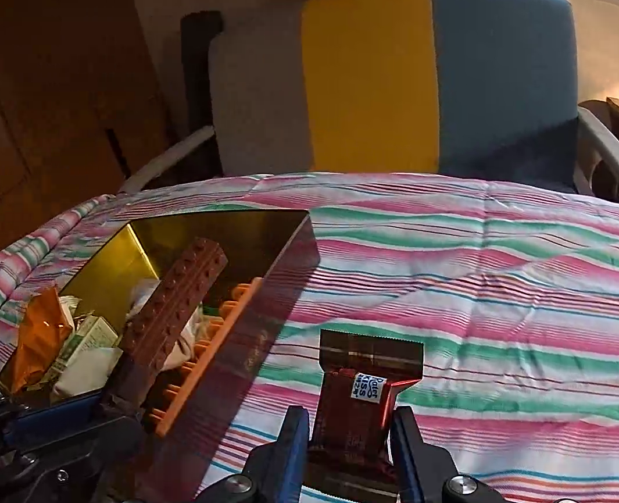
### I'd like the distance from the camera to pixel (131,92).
136 cm

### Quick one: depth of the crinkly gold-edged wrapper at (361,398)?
11 cm

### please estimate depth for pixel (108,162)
131 cm

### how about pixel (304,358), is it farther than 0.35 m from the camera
No

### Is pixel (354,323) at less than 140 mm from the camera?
No

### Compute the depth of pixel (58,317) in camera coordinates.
27 cm

